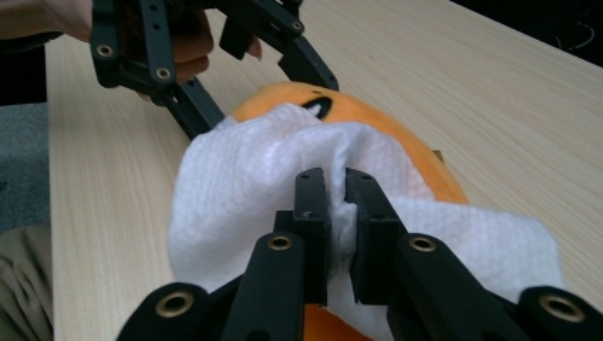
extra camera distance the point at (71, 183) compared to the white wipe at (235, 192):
5.3 inches.
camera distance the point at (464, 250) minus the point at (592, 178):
-6.6 inches.
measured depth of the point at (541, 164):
10.4 inches.
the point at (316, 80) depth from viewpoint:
6.8 inches.
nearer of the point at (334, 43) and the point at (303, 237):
The point at (303, 237).
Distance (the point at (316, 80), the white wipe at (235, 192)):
3.9 inches.
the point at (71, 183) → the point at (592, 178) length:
16.3 inches.
